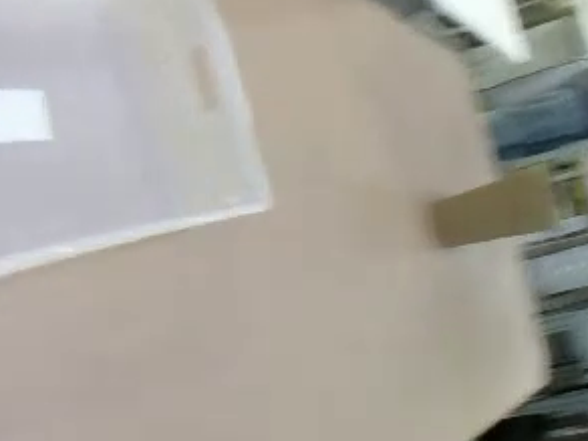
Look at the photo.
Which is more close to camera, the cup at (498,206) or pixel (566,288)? cup at (498,206)
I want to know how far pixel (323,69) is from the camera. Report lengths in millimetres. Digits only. 785
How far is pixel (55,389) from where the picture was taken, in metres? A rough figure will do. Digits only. 0.41
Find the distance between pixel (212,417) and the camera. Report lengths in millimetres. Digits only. 510
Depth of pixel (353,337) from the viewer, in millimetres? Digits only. 685
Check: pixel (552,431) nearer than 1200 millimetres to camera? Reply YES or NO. NO
